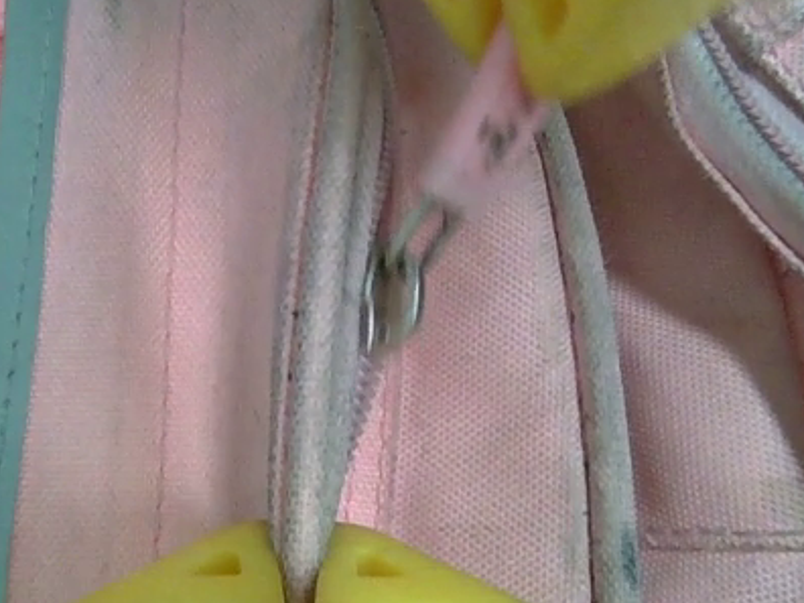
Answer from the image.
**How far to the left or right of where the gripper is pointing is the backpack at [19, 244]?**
1.5in left

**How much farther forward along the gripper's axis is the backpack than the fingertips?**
Roughly 1.3in

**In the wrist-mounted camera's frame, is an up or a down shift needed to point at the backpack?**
Up

